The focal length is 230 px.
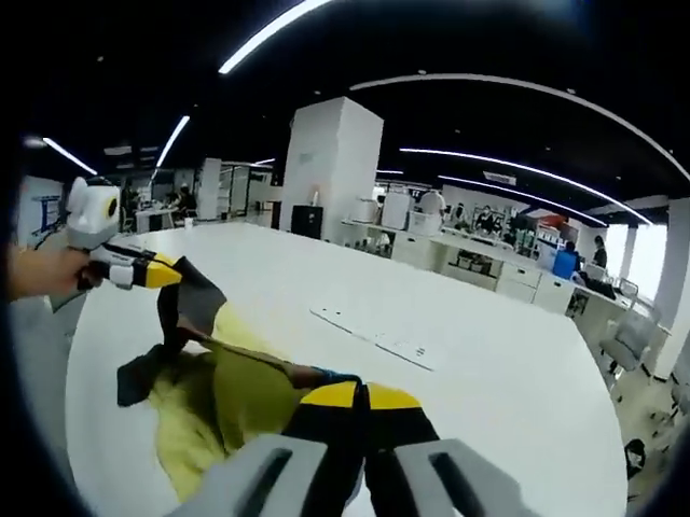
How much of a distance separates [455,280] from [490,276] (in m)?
3.562

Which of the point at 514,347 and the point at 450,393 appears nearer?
the point at 450,393

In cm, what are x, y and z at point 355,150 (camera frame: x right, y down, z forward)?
(-1.3, -154.3, 251.3)

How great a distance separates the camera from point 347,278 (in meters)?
0.731

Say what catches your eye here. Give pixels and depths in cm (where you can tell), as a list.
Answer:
- strip (403, 355): 37.9 cm
- garment (232, 393)

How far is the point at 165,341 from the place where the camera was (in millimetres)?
219

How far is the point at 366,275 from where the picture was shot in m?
0.786

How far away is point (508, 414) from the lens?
238 millimetres

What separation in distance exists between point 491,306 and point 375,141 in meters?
2.857

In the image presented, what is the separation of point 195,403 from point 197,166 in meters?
6.659

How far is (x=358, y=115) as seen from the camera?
2.334 m

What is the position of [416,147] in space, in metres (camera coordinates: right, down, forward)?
(1.291, -2.743, 4.203)

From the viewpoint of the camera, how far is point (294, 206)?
2.610 m

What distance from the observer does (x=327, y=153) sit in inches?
92.91

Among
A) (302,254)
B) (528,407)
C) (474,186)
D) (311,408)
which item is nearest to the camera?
(311,408)

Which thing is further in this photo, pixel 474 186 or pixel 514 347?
pixel 474 186

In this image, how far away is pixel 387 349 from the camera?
39.3 centimetres

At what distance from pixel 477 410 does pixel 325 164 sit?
8.767 feet
